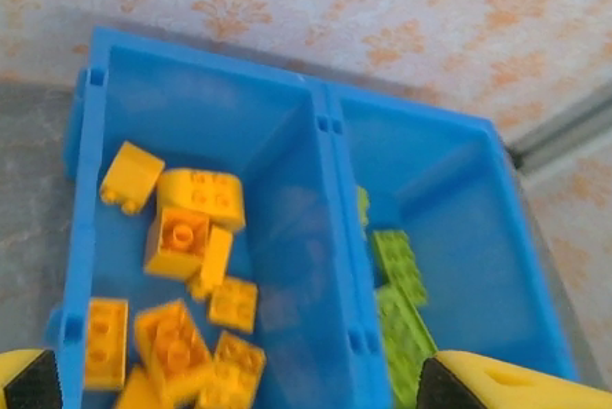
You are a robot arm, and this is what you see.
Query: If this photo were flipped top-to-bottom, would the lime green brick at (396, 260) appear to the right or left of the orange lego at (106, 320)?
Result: right
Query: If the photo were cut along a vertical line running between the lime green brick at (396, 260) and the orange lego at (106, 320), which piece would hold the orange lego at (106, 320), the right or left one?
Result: left
